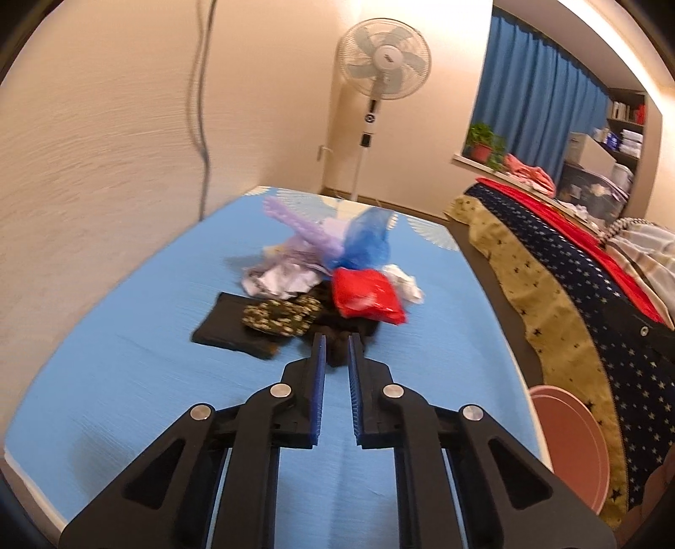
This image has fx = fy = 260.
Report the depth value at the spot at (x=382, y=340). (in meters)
About 0.256 m from the camera.
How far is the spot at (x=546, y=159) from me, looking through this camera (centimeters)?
Somewhere near 165.0 cm.
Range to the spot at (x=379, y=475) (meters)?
Roughly 0.140 m.
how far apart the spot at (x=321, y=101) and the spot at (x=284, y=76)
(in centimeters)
Just about 50.0 cm.
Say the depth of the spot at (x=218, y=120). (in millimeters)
Depth: 322 mm.
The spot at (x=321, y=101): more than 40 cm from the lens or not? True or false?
True
